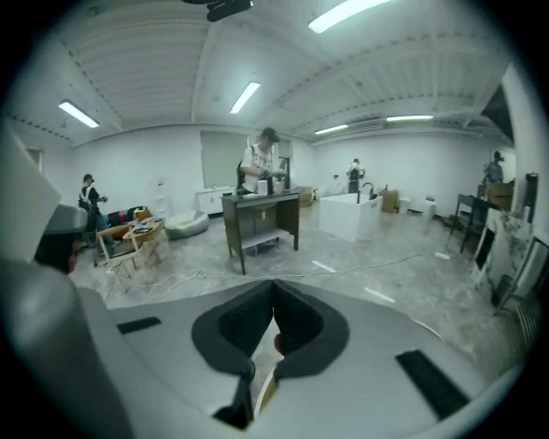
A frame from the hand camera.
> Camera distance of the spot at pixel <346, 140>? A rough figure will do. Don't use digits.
Three hundred ninety-seven centimetres.
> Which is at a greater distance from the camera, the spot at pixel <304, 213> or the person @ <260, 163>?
The spot at pixel <304, 213>.
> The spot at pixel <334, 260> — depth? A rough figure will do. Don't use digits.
One hundred thirty-three centimetres.
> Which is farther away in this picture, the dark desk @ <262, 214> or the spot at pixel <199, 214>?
The spot at pixel <199, 214>.
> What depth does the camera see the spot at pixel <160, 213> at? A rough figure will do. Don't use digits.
Two hundred sixty-five centimetres.
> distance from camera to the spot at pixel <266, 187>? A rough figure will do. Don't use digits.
One hundred eighteen centimetres.
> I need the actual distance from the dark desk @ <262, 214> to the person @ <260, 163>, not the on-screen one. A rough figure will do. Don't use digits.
Sixty-three centimetres.
